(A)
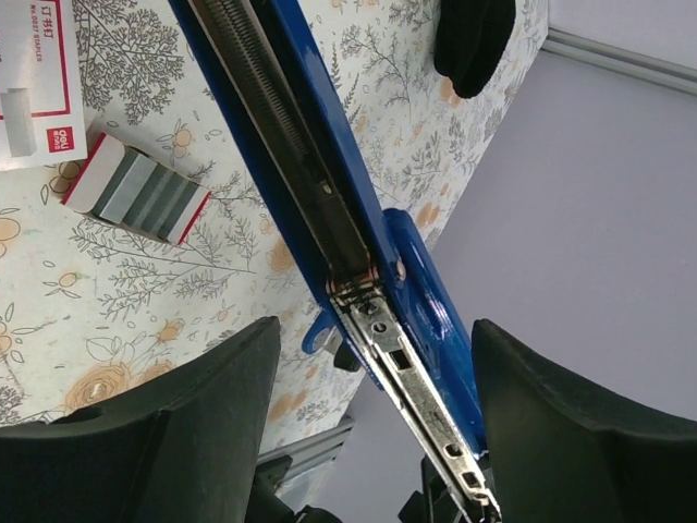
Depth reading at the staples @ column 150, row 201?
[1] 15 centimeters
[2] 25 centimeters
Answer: [2] 25 centimeters
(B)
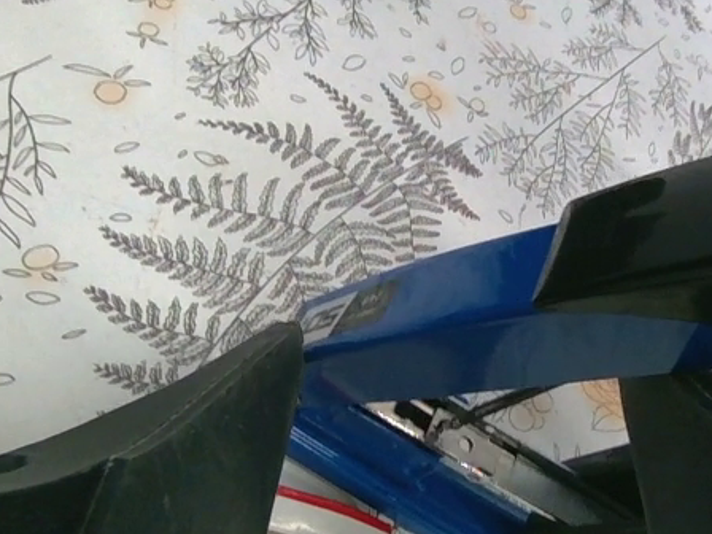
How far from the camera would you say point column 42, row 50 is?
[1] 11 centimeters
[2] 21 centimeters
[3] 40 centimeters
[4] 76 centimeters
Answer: [2] 21 centimeters
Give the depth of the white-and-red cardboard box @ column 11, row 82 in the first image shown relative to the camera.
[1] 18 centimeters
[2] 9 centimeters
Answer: [1] 18 centimeters
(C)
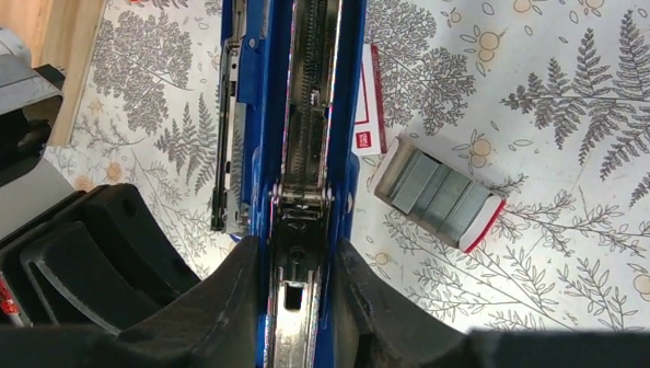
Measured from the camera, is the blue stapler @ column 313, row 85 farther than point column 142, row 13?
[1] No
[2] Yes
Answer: [1] No
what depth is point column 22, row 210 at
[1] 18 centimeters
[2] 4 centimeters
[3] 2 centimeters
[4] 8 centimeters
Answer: [1] 18 centimeters
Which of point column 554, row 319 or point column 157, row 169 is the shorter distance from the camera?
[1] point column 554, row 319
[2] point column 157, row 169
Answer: [1] point column 554, row 319
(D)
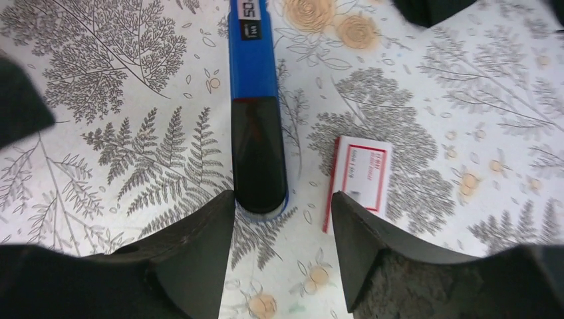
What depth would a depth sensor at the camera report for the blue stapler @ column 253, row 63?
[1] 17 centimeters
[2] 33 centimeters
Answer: [1] 17 centimeters
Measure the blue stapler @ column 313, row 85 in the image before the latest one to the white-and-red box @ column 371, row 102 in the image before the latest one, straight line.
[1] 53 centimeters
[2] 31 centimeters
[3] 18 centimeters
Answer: [3] 18 centimeters
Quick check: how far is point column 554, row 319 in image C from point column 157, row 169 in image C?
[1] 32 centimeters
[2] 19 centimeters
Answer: [1] 32 centimeters
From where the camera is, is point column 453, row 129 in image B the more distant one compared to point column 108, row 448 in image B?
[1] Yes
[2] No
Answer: [1] Yes
